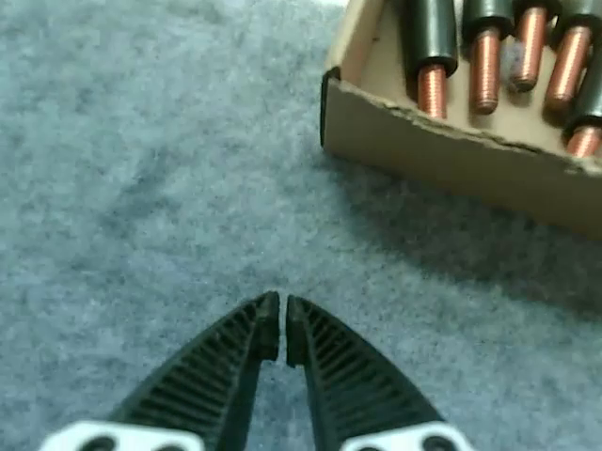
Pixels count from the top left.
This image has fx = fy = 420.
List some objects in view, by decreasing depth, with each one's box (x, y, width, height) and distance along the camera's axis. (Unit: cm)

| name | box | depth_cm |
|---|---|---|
| black copper threaded bolt | [511, 0, 51, 92] | 15.5 |
| black copper threaded bolt | [462, 0, 52, 115] | 15.3 |
| black copper threaded bolt | [545, 0, 57, 115] | 15.2 |
| black copper threaded bolt | [403, 0, 55, 118] | 14.8 |
| cardboard box | [321, 0, 281, 239] | 11.1 |

